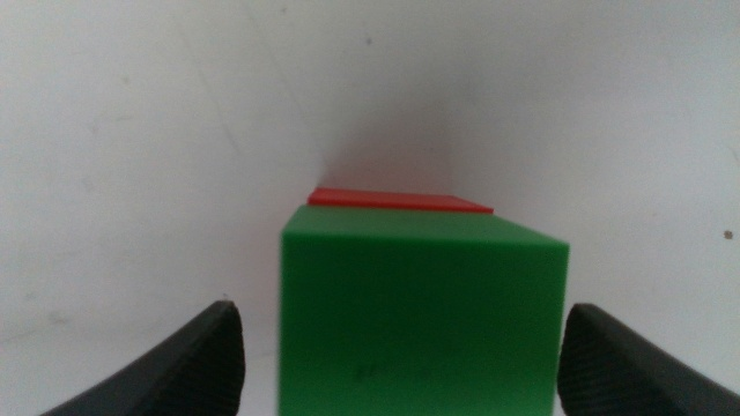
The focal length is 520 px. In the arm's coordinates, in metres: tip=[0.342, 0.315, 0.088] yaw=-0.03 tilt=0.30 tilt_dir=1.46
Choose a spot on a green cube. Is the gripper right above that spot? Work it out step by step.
Green cube: at (422, 306)
Spot straight below the gripper: (399, 346)
Gap right in the picture ≈ 0.004 m
Gap up in the picture ≈ 0.013 m
Picture right, in the arm's axes = (cos(yaw), sin(yaw)) = (cos(-0.03), sin(-0.03)) = (1.000, -0.030)
Picture up, in the arm's axes = (-sin(yaw), cos(yaw)) = (0.030, 1.000)
Move = gap right * picture right + gap up * picture up = 0.004 * (1.000, -0.030) + 0.013 * (0.030, 1.000) = (0.004, 0.013) m
Target = tip + move = (0.342, 0.315) + (0.004, 0.013) = (0.346, 0.328) m
Distance to move = sqrt(0.004^2 + 0.013^2) = 0.014 m
Lined up (within 0.02 m)? 0.014 < 0.02, so yes
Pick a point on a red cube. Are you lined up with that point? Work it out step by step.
Red cube: at (398, 201)
Spot straight below the gripper: (399, 346)
Gap right in the picture ≈ 0.003 m
Gap up in the picture ≈ 0.030 m
Picture right, in the arm's axes = (cos(yaw), sin(yaw)) = (cos(-0.03), sin(-0.03)) = (1.000, -0.030)
Picture up, in the arm's axes = (-sin(yaw), cos(yaw)) = (0.030, 1.000)
Move = gap right * picture right + gap up * picture up = 0.003 * (1.000, -0.030) + 0.030 * (0.030, 1.000) = (0.004, 0.030) m
Target = tip + move = (0.342, 0.315) + (0.004, 0.030) = (0.346, 0.345) m
Distance to move = sqrt(0.004^2 + 0.030^2) = 0.030 m
Lined up (within 0.02 m)? 0.030 >= 0.02, so no
